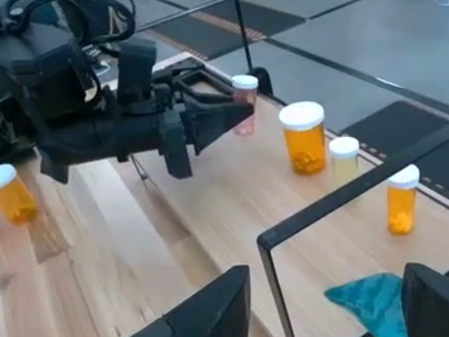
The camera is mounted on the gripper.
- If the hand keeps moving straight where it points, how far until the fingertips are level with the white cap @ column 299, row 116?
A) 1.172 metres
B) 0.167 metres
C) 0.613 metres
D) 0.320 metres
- D) 0.320 metres
